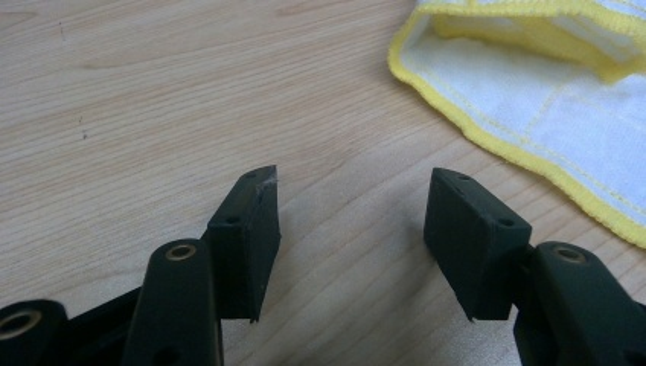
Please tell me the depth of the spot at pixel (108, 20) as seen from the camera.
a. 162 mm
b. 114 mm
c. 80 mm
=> a
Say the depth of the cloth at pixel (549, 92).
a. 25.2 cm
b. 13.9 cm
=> b
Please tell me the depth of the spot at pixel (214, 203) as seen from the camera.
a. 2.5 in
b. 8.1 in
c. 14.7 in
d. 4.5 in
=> d
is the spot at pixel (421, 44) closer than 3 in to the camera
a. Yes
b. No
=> b
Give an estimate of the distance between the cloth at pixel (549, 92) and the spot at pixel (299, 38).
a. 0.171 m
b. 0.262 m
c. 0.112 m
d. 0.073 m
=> c
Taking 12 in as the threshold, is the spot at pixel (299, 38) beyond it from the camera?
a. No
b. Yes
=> a
